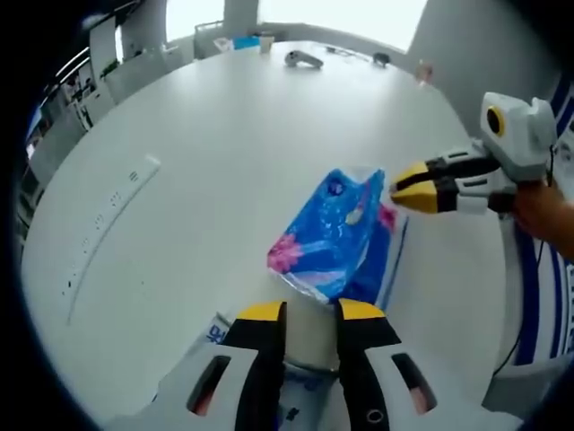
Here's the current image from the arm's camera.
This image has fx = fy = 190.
- Can you tell me whether the spot at pixel x=352, y=187 or the spot at pixel x=325, y=342 is closer to the camera?
= spot at pixel x=325, y=342
- How far do you reckon the spot at pixel x=265, y=296 is from the spot at pixel x=352, y=187, in m? Digits only.
= 0.139
- What's the as-the-crow-flies distance from the spot at pixel x=217, y=125 to the spot at pixel x=267, y=275, in m? Digits only.
= 0.245
- For this image, determine the depth of the spot at pixel x=344, y=202. [m] Digits only.
= 0.190
